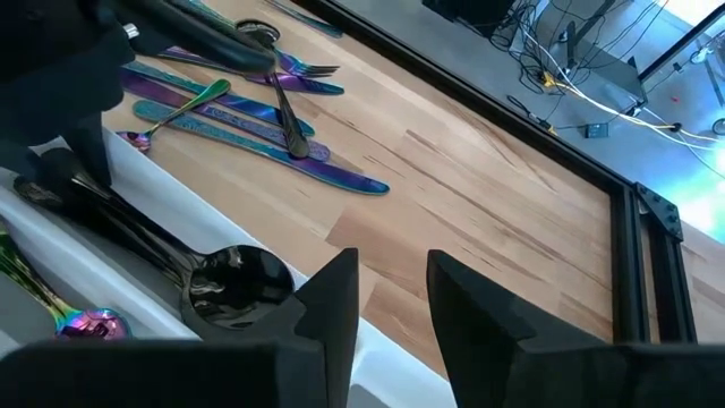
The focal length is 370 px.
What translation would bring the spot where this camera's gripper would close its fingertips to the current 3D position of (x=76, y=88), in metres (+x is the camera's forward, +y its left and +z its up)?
(0.040, 0.127, 0.064)

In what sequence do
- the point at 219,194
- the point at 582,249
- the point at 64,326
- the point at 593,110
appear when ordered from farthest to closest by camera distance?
the point at 593,110 → the point at 582,249 → the point at 219,194 → the point at 64,326

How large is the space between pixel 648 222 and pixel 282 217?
42.5 centimetres

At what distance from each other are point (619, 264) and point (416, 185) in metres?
0.23

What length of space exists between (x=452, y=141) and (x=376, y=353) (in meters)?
0.27

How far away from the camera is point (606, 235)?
16.50 inches

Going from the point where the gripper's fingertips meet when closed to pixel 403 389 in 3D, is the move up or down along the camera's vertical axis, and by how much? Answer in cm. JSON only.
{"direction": "down", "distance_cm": 10.0}

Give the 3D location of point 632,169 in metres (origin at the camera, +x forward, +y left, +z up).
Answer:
(1.993, -1.486, 0.172)

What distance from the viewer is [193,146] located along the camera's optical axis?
0.30m

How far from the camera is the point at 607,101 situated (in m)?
2.27

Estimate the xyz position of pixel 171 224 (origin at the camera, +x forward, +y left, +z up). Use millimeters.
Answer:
(251, 129, -16)

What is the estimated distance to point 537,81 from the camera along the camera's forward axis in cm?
214.1

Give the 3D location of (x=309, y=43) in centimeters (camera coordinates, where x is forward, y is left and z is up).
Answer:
(43.1, 6.0, 18.5)

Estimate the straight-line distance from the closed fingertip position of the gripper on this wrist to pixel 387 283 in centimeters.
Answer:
19.3

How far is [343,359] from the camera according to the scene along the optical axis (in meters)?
0.07

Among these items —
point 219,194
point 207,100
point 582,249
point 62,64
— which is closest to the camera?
point 62,64

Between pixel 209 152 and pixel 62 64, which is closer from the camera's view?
pixel 62 64

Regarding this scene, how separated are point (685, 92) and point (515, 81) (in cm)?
161.4

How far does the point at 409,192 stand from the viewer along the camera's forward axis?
35.7 centimetres

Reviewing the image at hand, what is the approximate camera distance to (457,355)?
8.2 centimetres

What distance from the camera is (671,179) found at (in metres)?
2.08

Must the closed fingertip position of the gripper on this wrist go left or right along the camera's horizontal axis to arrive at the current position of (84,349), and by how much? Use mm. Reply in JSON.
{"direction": "left", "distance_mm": 36}

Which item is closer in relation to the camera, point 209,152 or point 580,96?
point 209,152

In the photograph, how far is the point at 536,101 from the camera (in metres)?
2.02

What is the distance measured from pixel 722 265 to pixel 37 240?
2.201 ft

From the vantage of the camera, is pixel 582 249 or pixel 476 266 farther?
pixel 582 249

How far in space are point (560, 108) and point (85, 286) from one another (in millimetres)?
2330
